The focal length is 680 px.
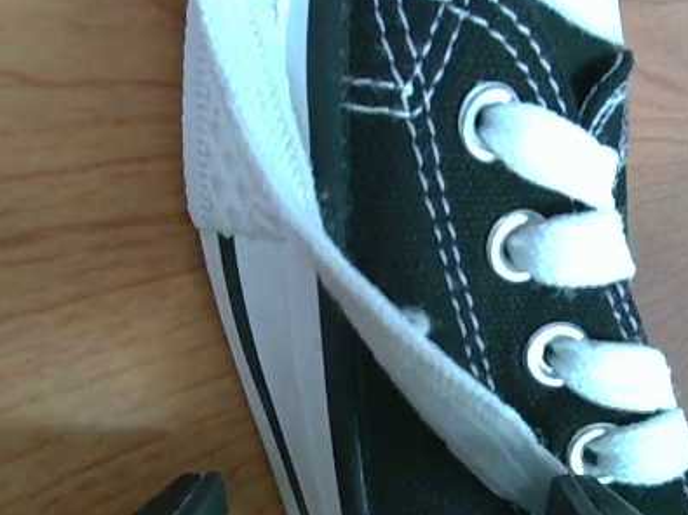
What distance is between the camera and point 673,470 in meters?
0.09

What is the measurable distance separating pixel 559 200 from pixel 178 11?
6.0 cm

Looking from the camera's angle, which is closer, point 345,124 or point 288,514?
point 345,124

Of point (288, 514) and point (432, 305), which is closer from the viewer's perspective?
point (432, 305)

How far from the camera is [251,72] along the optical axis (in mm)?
73

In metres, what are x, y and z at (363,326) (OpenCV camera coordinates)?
(0.002, 0.008, 0.077)

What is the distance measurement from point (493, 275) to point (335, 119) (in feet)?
0.09

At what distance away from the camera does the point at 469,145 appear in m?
0.08

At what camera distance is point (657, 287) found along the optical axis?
0.20 m

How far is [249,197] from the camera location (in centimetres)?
8.4

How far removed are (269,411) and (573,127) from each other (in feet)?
0.19

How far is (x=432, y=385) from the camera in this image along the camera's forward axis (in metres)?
0.08

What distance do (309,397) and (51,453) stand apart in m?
0.03

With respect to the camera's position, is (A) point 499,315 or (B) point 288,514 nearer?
(A) point 499,315

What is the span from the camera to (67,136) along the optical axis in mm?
89

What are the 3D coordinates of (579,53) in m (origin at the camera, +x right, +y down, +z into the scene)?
(0.035, -0.030, 0.099)

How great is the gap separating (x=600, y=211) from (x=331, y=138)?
0.04 metres

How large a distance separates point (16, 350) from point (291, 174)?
0.04m

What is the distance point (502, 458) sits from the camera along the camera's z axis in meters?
0.09

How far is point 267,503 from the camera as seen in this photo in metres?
0.11

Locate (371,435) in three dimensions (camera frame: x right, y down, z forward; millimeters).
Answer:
(4, 22, 85)
